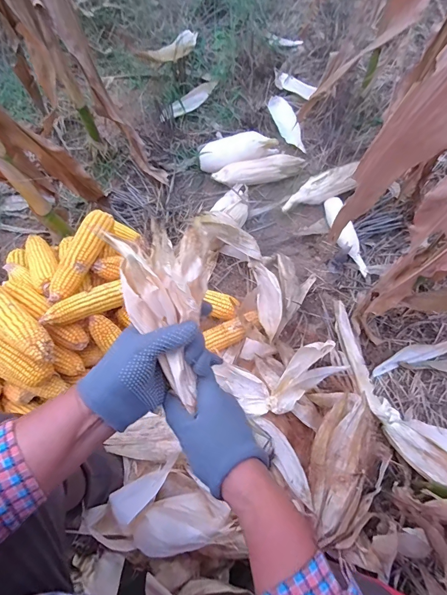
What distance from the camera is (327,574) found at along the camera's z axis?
0.857 feet

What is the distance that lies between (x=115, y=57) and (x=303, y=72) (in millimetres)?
679

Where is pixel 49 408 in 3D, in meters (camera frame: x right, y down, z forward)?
(-0.156, 0.100, 0.303)

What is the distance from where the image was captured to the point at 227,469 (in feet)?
0.944

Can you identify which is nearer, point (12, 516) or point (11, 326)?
point (12, 516)

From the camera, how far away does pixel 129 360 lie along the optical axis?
30.0cm

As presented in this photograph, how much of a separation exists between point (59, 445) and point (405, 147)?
481mm

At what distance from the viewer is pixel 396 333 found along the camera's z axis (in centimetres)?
83.9

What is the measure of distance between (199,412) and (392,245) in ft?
2.601

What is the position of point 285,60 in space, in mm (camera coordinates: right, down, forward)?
(213, -812, 1153)

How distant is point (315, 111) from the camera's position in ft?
3.425

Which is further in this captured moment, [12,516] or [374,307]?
[374,307]

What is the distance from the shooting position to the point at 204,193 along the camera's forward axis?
101.1 centimetres

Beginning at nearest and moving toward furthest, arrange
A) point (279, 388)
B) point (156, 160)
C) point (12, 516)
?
point (12, 516) < point (279, 388) < point (156, 160)

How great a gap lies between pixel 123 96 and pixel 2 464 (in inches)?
50.57

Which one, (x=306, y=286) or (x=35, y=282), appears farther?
(x=306, y=286)

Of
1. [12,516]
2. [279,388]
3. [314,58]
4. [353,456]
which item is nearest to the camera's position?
[12,516]

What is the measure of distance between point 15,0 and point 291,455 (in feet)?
2.646

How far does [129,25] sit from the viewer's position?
4.288ft

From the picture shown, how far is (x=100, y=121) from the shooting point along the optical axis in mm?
1050

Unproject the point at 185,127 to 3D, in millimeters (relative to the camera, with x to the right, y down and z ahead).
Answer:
(-122, -553, 1094)

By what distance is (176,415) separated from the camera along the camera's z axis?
0.330m

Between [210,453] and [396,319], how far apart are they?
0.697 m
